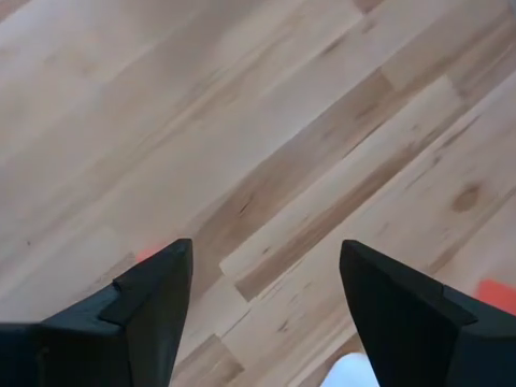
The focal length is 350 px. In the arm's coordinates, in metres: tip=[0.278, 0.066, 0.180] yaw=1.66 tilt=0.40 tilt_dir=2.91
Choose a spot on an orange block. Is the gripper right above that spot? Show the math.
Orange block: at (498, 295)
Going straight down, the gripper lands at: (224, 224)
Gap right in the image ≈ 0.261 m
Gap up in the image ≈ -0.070 m
Image right, in the arm's axes = (cos(yaw), sin(yaw)) = (cos(1.66), sin(1.66)) = (-0.089, 0.996)
Image up, in the arm's axes = (-sin(yaw), cos(yaw)) = (-0.996, -0.089)
Move = gap right · image right + gap up · image up = 0.261 · (-0.089, 0.996) + (-0.070) · (-0.996, -0.089) = (0.046, 0.266) m
Target = tip + move = (0.278, 0.066) + (0.046, 0.266) = (0.324, 0.332) m
Length of the move = √(0.046² + 0.266²) = 0.270 m
Lined up (within 0.02 m)? 0.270 ≥ 0.02, so no
